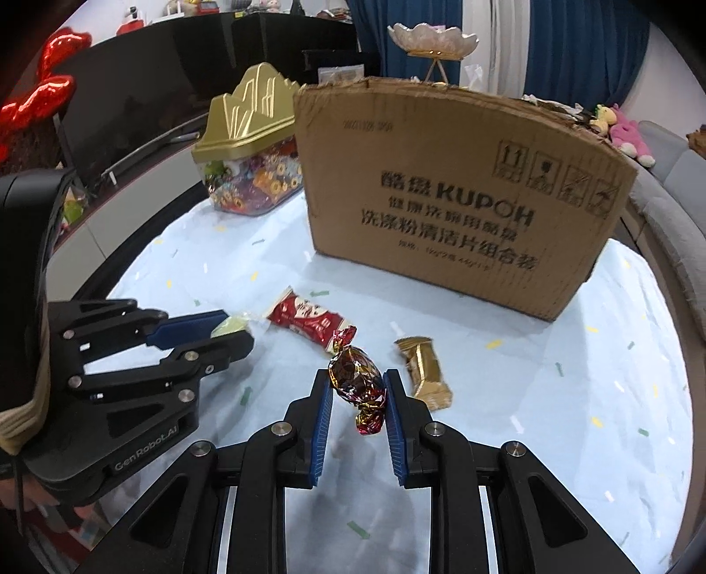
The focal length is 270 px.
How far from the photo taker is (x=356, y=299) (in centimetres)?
22.1

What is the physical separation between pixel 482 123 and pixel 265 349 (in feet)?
0.677

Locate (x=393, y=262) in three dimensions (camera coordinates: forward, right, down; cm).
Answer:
(22.5, 3.1, -3.4)

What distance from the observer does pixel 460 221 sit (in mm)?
168

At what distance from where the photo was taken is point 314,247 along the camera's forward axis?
254mm

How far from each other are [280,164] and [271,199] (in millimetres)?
48

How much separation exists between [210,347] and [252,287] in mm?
113

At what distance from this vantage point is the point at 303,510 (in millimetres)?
121

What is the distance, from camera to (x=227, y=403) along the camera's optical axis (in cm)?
16.5

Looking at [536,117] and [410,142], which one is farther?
[410,142]

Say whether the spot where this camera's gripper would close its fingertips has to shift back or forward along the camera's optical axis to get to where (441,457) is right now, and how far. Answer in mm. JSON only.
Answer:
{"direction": "back", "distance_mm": 66}

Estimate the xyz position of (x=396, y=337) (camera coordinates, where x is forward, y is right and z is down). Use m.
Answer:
(0.196, 0.028, 0.025)

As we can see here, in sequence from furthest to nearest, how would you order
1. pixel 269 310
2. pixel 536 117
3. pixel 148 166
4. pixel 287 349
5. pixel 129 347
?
1. pixel 148 166
2. pixel 269 310
3. pixel 287 349
4. pixel 129 347
5. pixel 536 117

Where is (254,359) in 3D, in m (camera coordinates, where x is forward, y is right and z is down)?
(0.187, -0.075, 0.041)

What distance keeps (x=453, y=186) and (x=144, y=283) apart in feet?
1.094

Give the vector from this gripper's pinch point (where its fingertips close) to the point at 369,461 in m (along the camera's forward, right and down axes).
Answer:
(0.011, 0.006, 0.055)

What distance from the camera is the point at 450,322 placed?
0.202m

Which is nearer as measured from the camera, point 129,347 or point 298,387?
point 129,347

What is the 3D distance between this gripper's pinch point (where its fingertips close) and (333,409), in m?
0.048

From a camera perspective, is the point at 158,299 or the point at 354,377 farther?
the point at 158,299

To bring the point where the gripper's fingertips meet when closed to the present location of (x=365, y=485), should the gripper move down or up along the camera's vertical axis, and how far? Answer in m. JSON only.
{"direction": "down", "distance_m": 0.067}

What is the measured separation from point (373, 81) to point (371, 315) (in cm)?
25.2

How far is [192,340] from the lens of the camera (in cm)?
14.5

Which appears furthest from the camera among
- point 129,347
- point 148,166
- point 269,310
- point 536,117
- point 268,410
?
point 148,166

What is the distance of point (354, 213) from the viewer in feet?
0.665

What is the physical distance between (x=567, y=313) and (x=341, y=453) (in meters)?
0.227

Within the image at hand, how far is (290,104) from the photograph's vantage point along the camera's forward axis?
28.4cm
